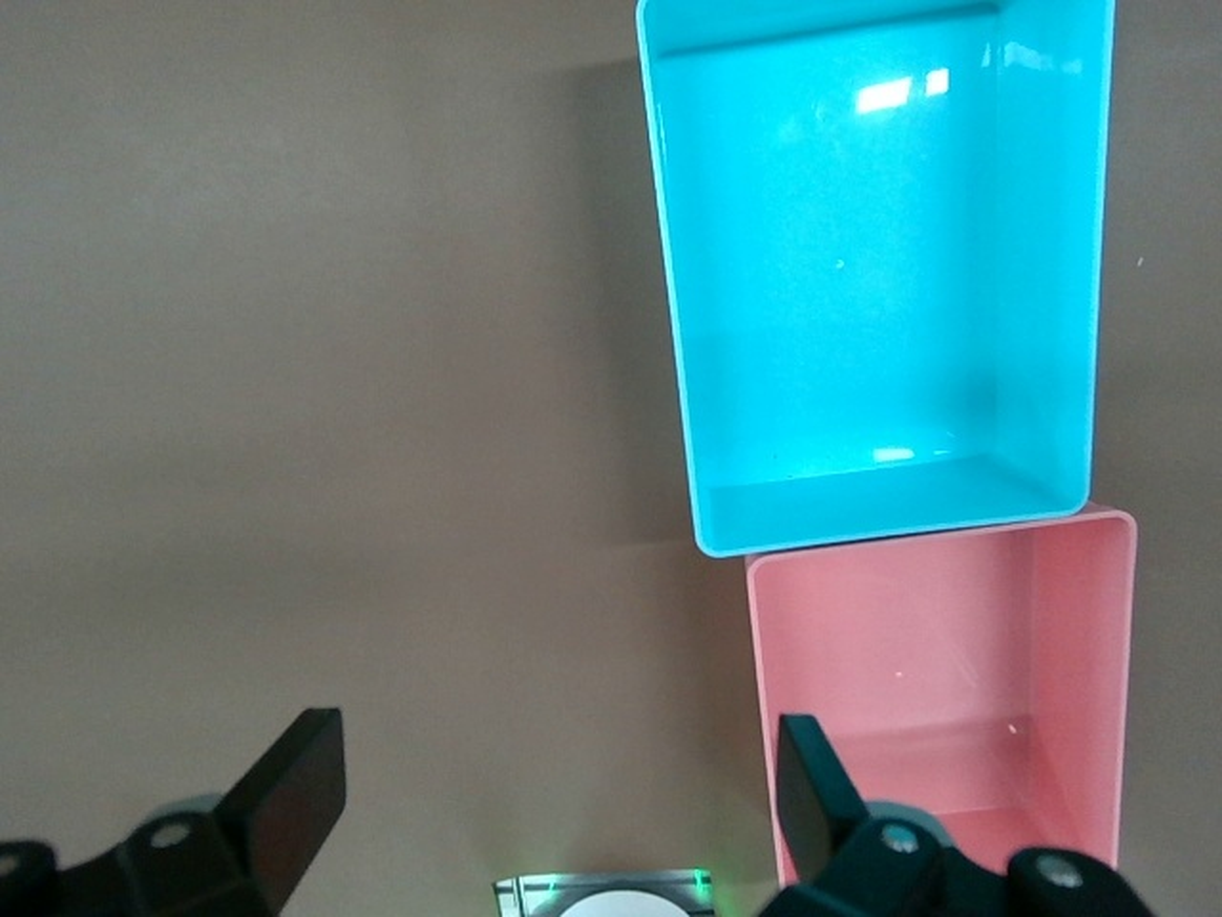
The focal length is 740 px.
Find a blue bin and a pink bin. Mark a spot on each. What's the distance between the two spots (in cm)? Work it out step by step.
Blue bin: at (881, 167), depth ≈ 49.1 cm
Pink bin: at (957, 660), depth ≈ 59.1 cm
Gap in the image plane ≈ 37.0 cm
Depth gap = 59.1 − 49.1 = 10.0 cm
Straight-line distance = √(gap in the image plane² + depth gap²) = √(37.0² + 10.0²) = 38.3 cm
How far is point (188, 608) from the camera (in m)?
0.596
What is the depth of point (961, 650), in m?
0.588
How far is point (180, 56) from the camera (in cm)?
48.1
